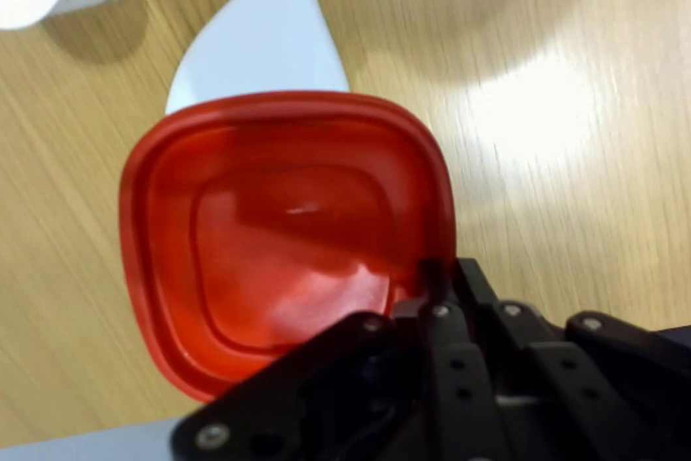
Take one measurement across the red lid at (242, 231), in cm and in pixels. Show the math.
Physical span: about 12.5 cm
Edges: (128, 287), (434, 140)
Span in the image = sqrt((434 - 128)^2 + (287 - 140)^2) = 339 px
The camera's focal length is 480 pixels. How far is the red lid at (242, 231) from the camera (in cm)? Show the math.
Distance from the camera = focal length * physical span / span in the image = 480 * 12.5 / 339 = 17.7 cm
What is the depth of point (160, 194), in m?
0.179
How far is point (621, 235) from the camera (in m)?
0.405
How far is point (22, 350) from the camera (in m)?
0.546
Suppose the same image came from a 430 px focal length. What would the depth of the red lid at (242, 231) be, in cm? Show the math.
Distance from the camera = focal length * physical span / span in the image = 430 * 12.5 / 339 = 15.9 cm
